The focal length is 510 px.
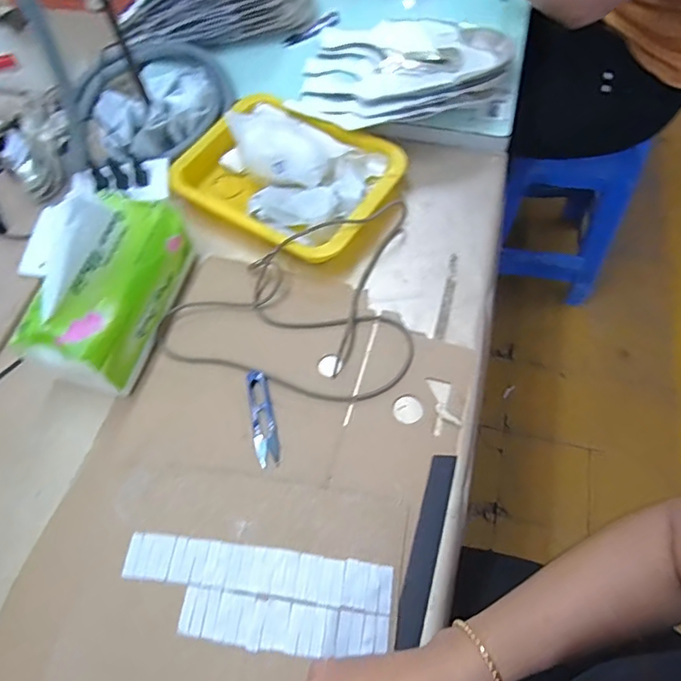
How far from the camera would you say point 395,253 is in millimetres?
613

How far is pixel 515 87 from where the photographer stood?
70.3 cm

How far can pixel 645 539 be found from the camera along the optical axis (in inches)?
14.07

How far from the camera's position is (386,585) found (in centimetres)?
43.5

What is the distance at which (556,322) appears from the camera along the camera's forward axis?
52.72 inches

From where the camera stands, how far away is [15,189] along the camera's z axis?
2.257 ft

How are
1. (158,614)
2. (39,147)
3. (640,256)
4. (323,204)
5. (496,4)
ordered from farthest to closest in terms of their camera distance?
1. (640,256)
2. (496,4)
3. (39,147)
4. (323,204)
5. (158,614)

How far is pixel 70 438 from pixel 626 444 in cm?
118.5

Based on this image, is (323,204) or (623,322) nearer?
(323,204)

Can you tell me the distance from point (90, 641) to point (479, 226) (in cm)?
57.8

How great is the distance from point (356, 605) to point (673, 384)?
117.4cm

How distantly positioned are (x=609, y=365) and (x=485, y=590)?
2.956ft

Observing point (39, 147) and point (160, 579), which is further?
point (39, 147)

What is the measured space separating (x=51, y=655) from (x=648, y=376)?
133.8cm

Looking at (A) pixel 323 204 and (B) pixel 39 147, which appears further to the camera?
(B) pixel 39 147

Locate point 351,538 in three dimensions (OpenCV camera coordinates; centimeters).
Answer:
(1.0, 17.6, 45.4)

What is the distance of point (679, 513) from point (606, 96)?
2.559ft

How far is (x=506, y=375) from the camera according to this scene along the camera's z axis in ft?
4.222

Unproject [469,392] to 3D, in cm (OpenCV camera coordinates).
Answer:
(13.3, 5.3, 52.5)

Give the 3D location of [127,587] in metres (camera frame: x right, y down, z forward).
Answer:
(-0.187, 0.217, 0.449)

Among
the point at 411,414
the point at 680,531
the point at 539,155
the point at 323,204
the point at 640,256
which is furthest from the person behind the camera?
the point at 640,256

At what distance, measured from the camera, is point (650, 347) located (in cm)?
130.6

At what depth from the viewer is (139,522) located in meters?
0.477
